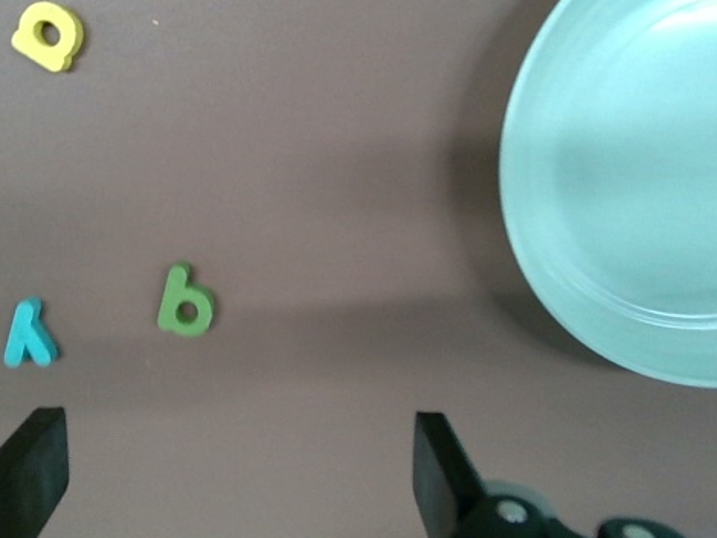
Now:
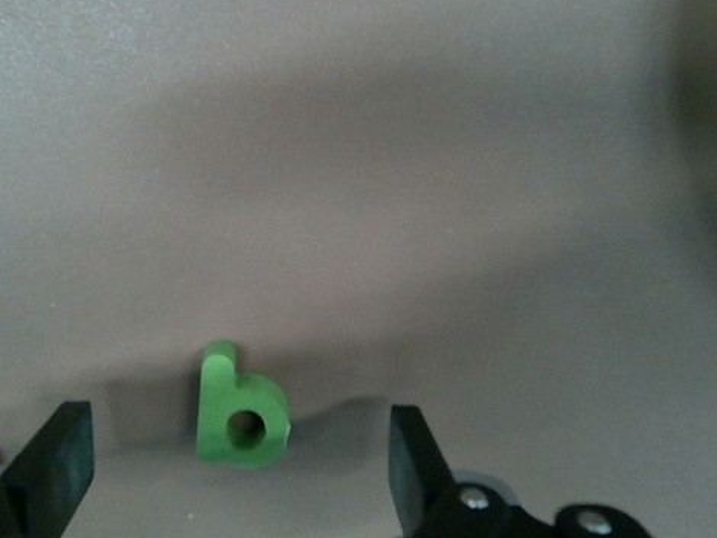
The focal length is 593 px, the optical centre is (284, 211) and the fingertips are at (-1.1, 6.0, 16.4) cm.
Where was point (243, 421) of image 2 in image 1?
[187, 307]
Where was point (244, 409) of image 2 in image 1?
[188, 301]
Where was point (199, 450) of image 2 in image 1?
[159, 323]
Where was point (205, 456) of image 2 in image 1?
[162, 327]
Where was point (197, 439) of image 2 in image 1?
[159, 316]
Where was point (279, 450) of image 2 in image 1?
[205, 327]
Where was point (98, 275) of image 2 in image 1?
[122, 212]
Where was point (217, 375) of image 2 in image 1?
[176, 279]
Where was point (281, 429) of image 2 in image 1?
[207, 315]
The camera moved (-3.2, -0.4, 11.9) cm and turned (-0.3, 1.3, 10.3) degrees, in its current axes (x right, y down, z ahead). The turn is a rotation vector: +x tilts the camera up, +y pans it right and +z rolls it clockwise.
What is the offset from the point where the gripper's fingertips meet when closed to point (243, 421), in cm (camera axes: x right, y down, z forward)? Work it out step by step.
Match in image 1: (187, 307)
Lens distortion: small
With the camera's turn undone = (187, 307) rotated by (0.3, -1.3, -10.3) degrees = (192, 321)
Shift in y = 321 - 421 = -100 px
Pixels from centre = 321 - 211 = 110 px
Depth = (focal length × move down - pixels from centre × move ahead) / shift = (593 × (-0.4) - 110 × 11.9) / (-100) = (-237.2 - 1309) / (-100) = -1546.2 / (-100) = 15.5 cm
Right of the camera = (x - centre x) × depth / focal length = (243 - 284) × 15.5 / 593 = -1.1 cm
Down from the camera = (y - centre y) × depth / focal length = (421 - 211) × 15.5 / 593 = 5.5 cm
From the fingertips = (right, down, depth) - fingertips = (-1.1, 5.5, 15.5) - (-1.1, 6.0, 16.4) = (0.0, -0.5, -0.9) cm
Between the fingers? yes
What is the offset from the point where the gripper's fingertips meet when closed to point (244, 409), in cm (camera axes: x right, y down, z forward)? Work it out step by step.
Match in image 1: (188, 301)
Lens distortion: small
With the camera's turn undone = (188, 301) rotated by (0.3, -1.3, -10.3) degrees = (192, 315)
Shift in y = 315 - 409 = -94 px
Pixels from centre = 315 - 211 = 104 px
Depth = (focal length × move down - pixels from centre × move ahead) / shift = (593 × (-0.4) - 104 × 11.9) / (-94) = (-237.2 - 1237.6) / (-94) = -1474.8 / (-94) = 15.7 cm
Right of the camera = (x - centre x) × depth / focal length = (244 - 284) × 15.7 / 593 = -1.1 cm
Down from the camera = (y - centre y) × depth / focal length = (409 - 211) × 15.7 / 593 = 5.2 cm
From the fingertips = (right, down, depth) - fingertips = (-1.1, 5.2, 15.7) - (-1.1, 6.0, 16.4) = (0.0, -0.8, -0.7) cm
Between the fingers? yes
